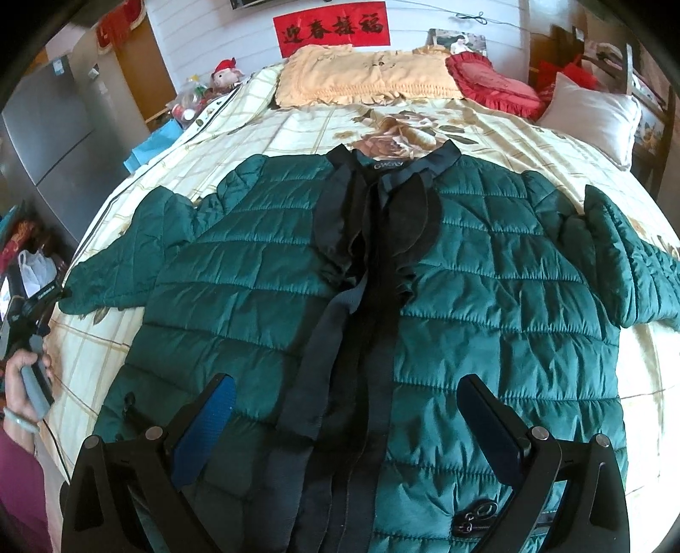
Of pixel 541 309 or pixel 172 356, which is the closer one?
pixel 541 309

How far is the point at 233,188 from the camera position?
0.954ft

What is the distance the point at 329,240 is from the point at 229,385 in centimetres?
14.7

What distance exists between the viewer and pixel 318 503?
11.3 centimetres

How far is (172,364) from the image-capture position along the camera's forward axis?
17.4 centimetres

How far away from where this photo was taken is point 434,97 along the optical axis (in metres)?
0.633

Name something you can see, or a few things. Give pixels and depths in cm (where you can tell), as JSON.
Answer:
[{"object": "bed", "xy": [297, 123], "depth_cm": 47.8}, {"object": "tan fringed pillow cover", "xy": [365, 72]}, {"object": "white pillow", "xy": [595, 115]}, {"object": "red frilled cushion", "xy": [488, 81]}, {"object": "dark green quilted jacket", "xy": [488, 272], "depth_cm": 18.7}]

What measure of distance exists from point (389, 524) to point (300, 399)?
90 millimetres

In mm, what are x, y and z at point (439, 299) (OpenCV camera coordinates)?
(67, -2, 174)

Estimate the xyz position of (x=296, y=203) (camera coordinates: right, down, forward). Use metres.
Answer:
(-0.047, -0.101, 0.254)

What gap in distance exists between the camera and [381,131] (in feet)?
1.311

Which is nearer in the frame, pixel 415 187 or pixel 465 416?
pixel 465 416

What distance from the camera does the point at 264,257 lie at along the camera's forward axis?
0.218 metres

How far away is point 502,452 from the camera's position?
6.3 cm

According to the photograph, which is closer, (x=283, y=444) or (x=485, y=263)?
(x=283, y=444)

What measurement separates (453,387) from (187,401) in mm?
178

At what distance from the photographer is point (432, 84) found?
606 millimetres

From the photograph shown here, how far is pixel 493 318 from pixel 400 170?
7.10 inches
